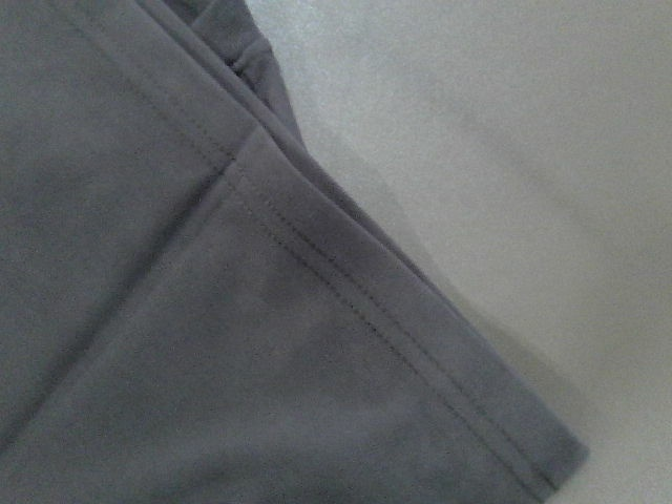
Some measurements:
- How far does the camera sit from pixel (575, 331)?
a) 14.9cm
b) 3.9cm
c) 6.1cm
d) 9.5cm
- a
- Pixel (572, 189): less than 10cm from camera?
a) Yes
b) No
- b
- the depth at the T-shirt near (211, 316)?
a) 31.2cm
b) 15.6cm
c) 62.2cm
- b
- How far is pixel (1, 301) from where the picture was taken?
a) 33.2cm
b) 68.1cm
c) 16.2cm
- c
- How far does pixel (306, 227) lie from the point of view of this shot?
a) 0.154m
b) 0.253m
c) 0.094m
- a
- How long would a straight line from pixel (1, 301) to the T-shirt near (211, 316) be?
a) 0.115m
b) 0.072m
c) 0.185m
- b
